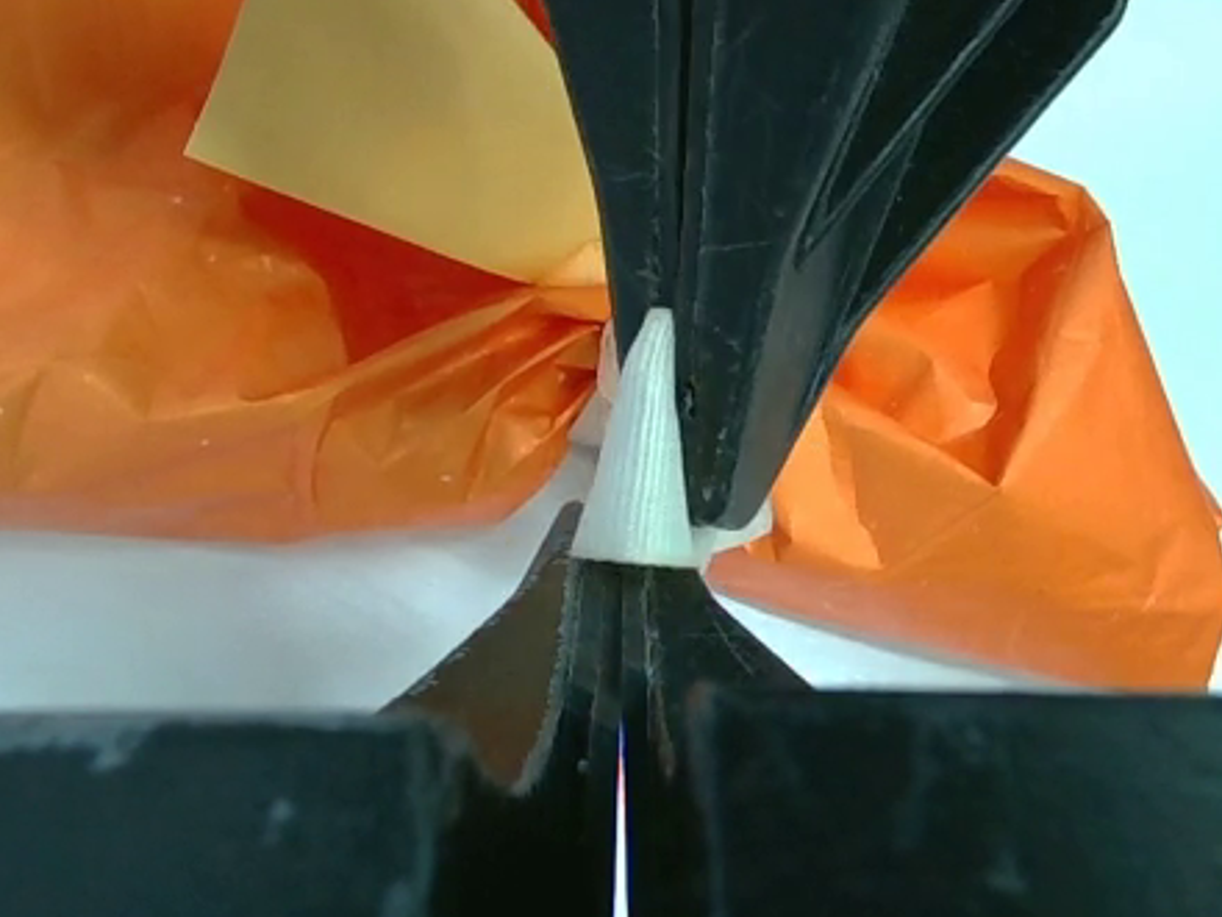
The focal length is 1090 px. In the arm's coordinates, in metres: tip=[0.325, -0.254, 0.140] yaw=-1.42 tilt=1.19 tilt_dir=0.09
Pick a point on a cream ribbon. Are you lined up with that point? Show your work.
Cream ribbon: pixel (645, 482)
Going straight down, the gripper lands at: (616, 537)
Gap right in the image ≈ -0.001 m
Gap up in the image ≈ -0.001 m
Image right, in the arm's axes = (cos(yaw), sin(yaw)) = (cos(-1.42), sin(-1.42)) = (0.150, -0.989)
Image up, in the arm's axes = (-sin(yaw), cos(yaw)) = (0.989, 0.150)
Move = gap right × image right + gap up × image up = -0.001 × (0.150, -0.989) + (-0.001) × (0.989, 0.150) = (-0.001, 0.001) m
New position = tip + move = (0.325, -0.254) + (-0.001, 0.001) = (0.324, -0.253) m
Length of the move = √((-0.001)² + 0.001²) = 0.001 m
Lined up (within 0.02 m)? 0.001 < 0.02, so yes
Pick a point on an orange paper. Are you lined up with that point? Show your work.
Orange paper: pixel (140, 287)
Going straight down, the gripper lands at: (616, 537)
Gap right in the image ≈ -0.079 m
Gap up in the image ≈ 0.049 m
Image right, in the arm's axes = (cos(yaw), sin(yaw)) = (cos(-1.42), sin(-1.42)) = (0.150, -0.989)
Image up, in the arm's axes = (-sin(yaw), cos(yaw)) = (0.989, 0.150)
Move = gap right × image right + gap up × image up = -0.079 × (0.150, -0.989) + 0.049 × (0.989, 0.150) = (0.037, 0.085) m
New position = tip + move = (0.325, -0.254) + (0.037, 0.085) = (0.362, -0.169) m
Length of the move = √(0.037² + 0.085²) = 0.093 m
Lined up (within 0.02 m)? 0.093 ≥ 0.02, so no
